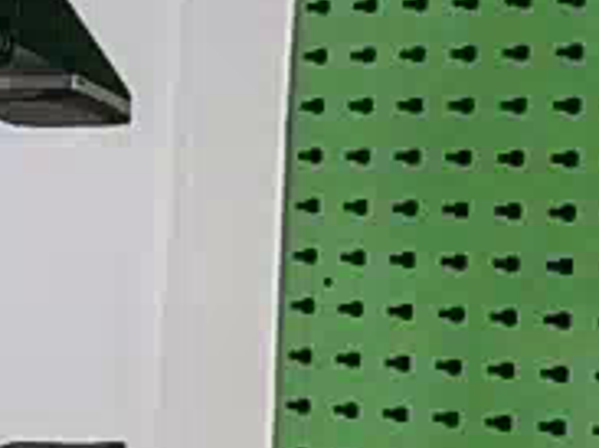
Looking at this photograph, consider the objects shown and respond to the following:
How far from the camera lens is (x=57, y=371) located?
0.588 metres

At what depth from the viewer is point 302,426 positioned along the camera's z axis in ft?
2.287

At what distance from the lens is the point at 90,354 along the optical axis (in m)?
0.581

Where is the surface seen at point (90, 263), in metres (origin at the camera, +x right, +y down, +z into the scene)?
(-0.160, 0.032, 0.590)

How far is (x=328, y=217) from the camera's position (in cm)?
70.8

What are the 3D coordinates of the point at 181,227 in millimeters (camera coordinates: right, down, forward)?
(-114, 5, 747)

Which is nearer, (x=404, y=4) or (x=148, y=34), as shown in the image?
(x=148, y=34)

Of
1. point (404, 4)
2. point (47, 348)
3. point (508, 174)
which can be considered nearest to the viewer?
point (47, 348)

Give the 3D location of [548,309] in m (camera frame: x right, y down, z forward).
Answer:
(0.228, 0.078, 0.619)

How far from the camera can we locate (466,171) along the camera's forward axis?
0.660 metres

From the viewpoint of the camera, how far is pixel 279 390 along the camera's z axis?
70.9 cm

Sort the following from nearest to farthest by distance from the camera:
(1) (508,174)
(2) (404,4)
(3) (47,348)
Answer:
(3) (47,348) → (1) (508,174) → (2) (404,4)

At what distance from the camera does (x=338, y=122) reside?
71.3 cm

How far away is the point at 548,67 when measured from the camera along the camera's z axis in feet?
2.101

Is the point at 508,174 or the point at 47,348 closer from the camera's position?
the point at 47,348

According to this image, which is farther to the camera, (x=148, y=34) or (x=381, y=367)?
(x=381, y=367)

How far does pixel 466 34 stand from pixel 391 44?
0.074m

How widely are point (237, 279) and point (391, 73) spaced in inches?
9.94

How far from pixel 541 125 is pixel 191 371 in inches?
16.45

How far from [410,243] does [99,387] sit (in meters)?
0.298

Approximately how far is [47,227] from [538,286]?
417 millimetres

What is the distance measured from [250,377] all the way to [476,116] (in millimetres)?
336

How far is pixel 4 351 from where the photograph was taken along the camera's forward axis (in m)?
0.604
